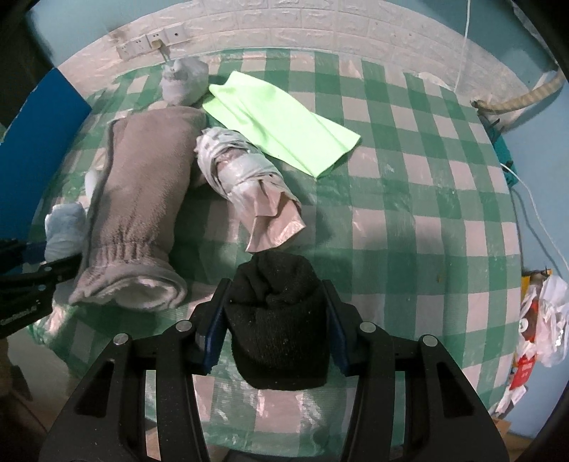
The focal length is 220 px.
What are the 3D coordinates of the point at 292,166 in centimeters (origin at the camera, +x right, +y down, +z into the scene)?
(1.5, -5.5, 18.5)

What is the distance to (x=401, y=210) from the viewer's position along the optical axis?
166 mm

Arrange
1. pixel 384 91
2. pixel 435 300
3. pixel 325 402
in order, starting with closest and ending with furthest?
pixel 325 402
pixel 435 300
pixel 384 91

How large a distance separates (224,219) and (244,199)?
0.047m

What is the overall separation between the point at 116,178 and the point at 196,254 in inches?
3.41

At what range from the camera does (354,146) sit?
18.3 cm

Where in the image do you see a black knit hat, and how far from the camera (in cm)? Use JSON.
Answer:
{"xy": [277, 320], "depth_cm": 8.2}

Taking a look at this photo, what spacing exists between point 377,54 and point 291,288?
305 mm

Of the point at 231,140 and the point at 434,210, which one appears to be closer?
the point at 231,140

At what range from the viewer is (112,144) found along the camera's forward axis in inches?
6.36

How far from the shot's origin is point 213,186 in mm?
148

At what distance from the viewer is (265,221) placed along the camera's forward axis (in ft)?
0.406

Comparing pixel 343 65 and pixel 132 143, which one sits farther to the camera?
pixel 343 65

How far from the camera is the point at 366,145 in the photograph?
0.619ft

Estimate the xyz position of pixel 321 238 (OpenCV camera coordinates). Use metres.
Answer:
(0.035, 0.007, 0.164)

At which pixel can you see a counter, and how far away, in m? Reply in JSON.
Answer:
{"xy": [409, 185], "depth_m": 0.173}

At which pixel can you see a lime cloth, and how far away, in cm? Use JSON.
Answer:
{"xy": [281, 132], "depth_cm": 18.7}

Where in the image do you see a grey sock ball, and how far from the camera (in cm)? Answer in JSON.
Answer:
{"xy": [185, 82], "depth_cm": 17.9}

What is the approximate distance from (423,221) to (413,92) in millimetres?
176

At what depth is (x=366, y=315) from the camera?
14.2 cm

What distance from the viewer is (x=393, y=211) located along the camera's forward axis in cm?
16.7
